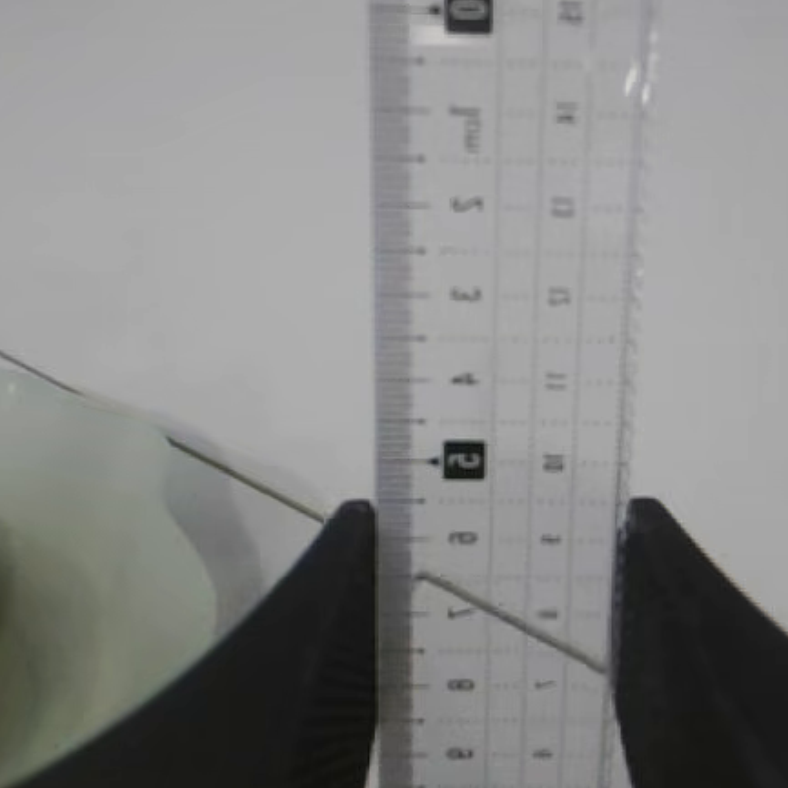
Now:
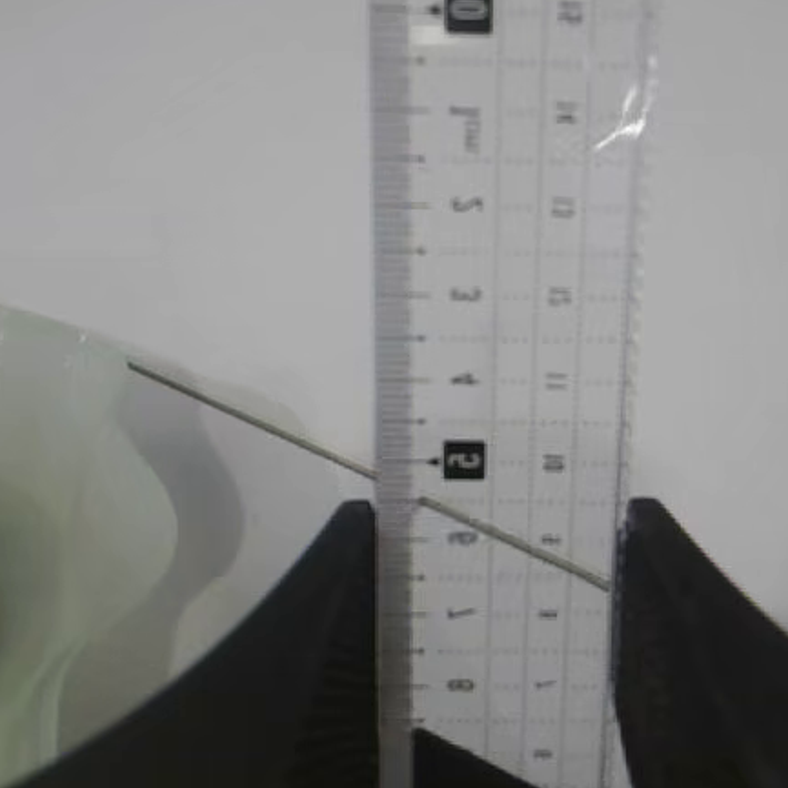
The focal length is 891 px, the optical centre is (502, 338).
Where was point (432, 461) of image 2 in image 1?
moved
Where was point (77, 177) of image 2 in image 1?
[115, 254]
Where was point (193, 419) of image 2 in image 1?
[222, 491]
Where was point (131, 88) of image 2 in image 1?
[167, 169]
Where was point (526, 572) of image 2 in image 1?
moved
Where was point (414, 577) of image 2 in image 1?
moved
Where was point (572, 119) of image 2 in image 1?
moved
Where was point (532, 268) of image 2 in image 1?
moved
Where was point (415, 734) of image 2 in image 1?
moved
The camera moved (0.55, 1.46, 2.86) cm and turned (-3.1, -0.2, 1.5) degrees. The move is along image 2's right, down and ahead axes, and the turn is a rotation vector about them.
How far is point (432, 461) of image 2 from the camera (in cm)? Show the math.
In image 1: it moved, so can't triangulate
Depth ≈ 11.0 cm
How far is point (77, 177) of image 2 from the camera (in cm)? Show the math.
In image 1: (115, 254)
Lens distortion: small
Corrected for the turn = (115, 254) rotated by (3.1, 0.2, -1.5) degrees = (114, 215)
Shift in y = 215 - 177 = 38 px
Pixels from centre = 215 - 338 = -123 px
Depth = (focal length × move down - pixels from centre × move ahead) / shift = (891 × 1.46 - (-123) × 2.86) / 38 = (1300.86 - (-351.78)) / 38 = 1652.64 / 38 = 43.5 cm
